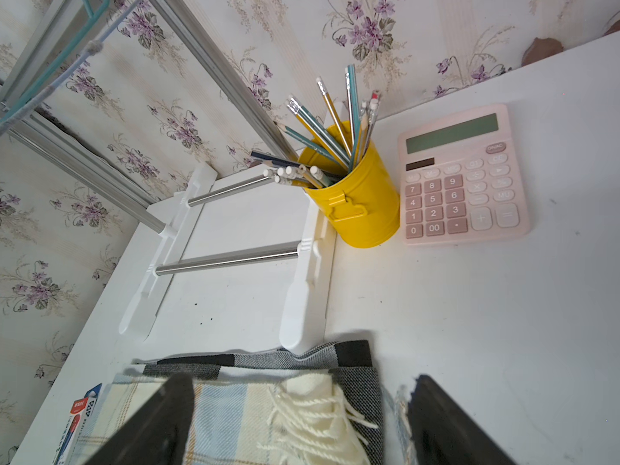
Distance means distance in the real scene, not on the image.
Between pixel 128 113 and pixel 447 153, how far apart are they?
0.667 m

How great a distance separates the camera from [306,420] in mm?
245

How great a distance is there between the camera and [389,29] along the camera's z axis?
1.369 feet

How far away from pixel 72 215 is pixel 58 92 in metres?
0.280

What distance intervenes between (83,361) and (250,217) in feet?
1.530

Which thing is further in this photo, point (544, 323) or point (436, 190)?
point (436, 190)

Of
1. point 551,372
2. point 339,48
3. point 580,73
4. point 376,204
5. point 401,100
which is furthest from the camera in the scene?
point 401,100

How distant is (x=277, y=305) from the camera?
1.293 feet

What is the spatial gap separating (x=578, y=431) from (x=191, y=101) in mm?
676

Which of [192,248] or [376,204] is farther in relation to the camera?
[192,248]

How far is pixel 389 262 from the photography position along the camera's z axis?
1.116ft

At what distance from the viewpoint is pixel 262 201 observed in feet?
1.772

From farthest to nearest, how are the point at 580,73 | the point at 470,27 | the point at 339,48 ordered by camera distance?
the point at 339,48
the point at 470,27
the point at 580,73

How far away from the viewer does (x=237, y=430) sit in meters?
0.301

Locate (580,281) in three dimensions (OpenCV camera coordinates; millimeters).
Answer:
(216, 37, 247)

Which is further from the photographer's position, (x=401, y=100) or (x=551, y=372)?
(x=401, y=100)

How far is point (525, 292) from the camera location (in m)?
0.261

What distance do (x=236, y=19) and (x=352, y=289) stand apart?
42.3 centimetres

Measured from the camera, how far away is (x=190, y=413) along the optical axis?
9.6cm

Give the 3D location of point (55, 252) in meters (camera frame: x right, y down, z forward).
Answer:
(-0.634, 0.045, 0.686)

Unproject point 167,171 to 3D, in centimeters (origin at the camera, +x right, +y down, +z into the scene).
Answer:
(-39.0, -15.6, 76.6)

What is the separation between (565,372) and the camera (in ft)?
0.740

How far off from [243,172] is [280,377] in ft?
1.455
